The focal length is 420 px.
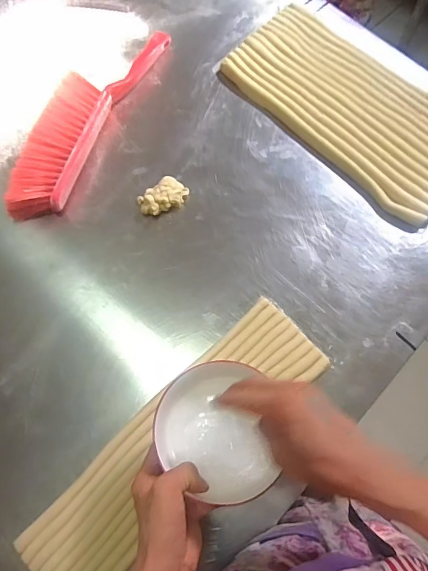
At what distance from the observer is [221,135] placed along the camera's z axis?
699mm

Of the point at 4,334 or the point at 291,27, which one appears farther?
the point at 291,27

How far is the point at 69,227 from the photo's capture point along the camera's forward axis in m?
0.640

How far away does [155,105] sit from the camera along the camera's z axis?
725 millimetres

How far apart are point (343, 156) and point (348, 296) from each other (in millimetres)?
233

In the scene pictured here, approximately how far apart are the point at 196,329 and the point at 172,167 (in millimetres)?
271

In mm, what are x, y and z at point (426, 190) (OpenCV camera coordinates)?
(331, -148, 639)

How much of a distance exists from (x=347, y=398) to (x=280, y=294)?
17.5 centimetres

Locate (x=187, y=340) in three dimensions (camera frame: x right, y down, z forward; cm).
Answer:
(-3.7, 7.9, 58.6)

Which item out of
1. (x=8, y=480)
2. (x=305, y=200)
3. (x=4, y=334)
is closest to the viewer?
(x=8, y=480)

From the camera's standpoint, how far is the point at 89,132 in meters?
0.664

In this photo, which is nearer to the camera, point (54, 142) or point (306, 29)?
point (54, 142)

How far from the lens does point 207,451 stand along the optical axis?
439mm

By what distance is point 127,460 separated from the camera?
524mm

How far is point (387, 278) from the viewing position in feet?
1.990

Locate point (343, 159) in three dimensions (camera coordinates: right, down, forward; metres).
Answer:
(0.208, -0.200, 0.665)

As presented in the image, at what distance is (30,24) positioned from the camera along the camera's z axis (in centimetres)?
79.4

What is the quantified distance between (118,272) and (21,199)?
17.3 centimetres

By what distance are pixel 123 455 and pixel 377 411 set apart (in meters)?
1.024

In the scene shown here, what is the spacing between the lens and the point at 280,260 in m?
0.624

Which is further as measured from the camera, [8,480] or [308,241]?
[308,241]

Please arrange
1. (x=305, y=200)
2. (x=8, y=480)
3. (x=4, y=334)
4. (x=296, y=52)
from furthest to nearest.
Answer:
(x=296, y=52), (x=305, y=200), (x=4, y=334), (x=8, y=480)

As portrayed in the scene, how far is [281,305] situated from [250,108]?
346 mm
